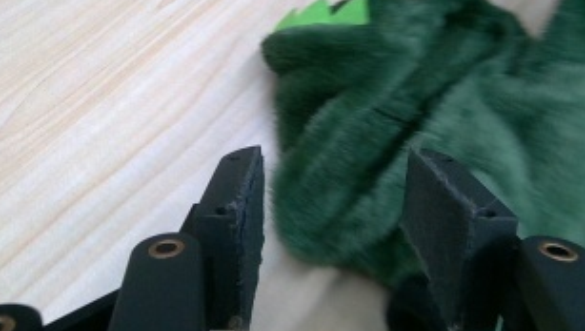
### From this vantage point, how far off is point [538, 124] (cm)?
Point [538, 124] sits about 13.7 centimeters away.

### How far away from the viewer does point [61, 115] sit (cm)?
That's 18.9 centimeters.

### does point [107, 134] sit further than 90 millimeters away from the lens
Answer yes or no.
yes

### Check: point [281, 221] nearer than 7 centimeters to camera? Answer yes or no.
no

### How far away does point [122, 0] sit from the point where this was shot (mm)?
Close to 221 millimeters.

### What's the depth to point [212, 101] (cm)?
I'd say 19.3 centimeters.

